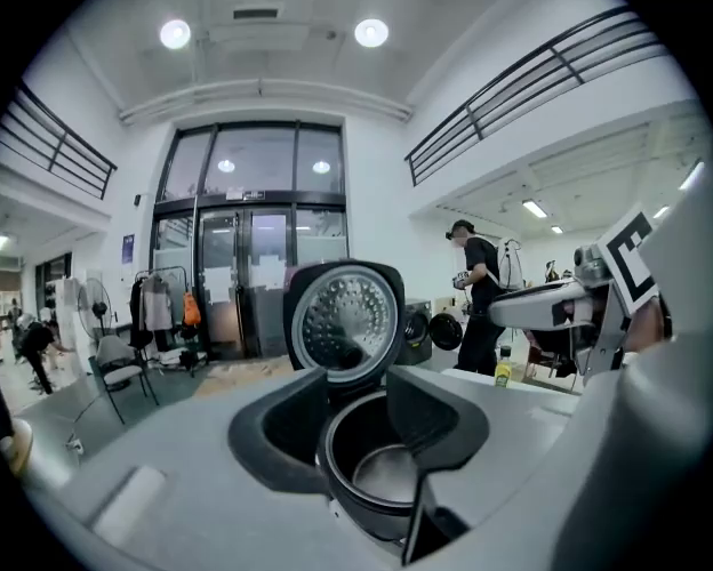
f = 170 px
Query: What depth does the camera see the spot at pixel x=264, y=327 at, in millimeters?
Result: 2515 mm
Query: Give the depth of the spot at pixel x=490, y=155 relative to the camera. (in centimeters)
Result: 147.6 cm
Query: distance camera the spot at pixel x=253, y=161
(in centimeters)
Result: 236.7 cm
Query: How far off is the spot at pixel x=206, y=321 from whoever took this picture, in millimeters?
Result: 2187 mm
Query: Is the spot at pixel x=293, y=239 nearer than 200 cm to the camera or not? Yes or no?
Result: No
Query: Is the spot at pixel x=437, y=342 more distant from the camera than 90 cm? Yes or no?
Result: Yes
